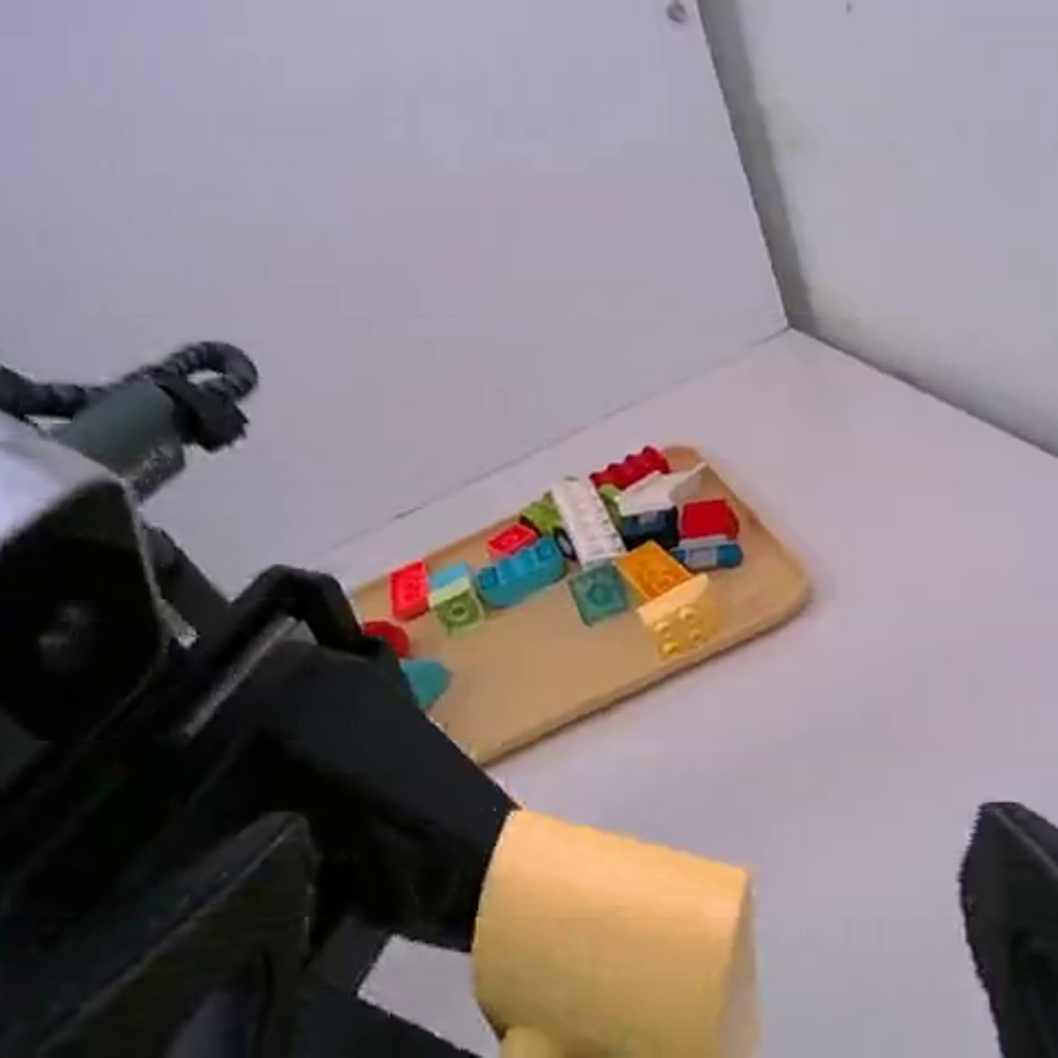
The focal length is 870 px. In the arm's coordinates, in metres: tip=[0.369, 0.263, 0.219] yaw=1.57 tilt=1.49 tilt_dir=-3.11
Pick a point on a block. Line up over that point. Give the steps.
Block: pixel (611, 940)
Spot straight below the gripper: (670, 901)
Gap right in the picture ≈ -0.008 m
Gap up in the picture ≈ -0.001 m
Picture right, in the arm's axes = (cos(yaw), sin(yaw)) = (cos(1.57), sin(1.57)) = (0.001, 1.000)
Picture up, in the arm's axes = (-sin(yaw), cos(yaw)) = (-1.000, 0.001)
Move = gap right * picture right + gap up * picture up = -0.008 * (0.001, 1.000) + (-0.001) * (-1.000, 0.001) = (0.001, -0.008) m
Goal = tip + move = (0.369, 0.263) + (0.001, -0.008) = (0.370, 0.255) m
Distance to move = sqrt(0.001^2 + (-0.008)^2) = 0.008 m
Lined up before the move (within 0.02 m)? 0.008 < 0.02, so yes
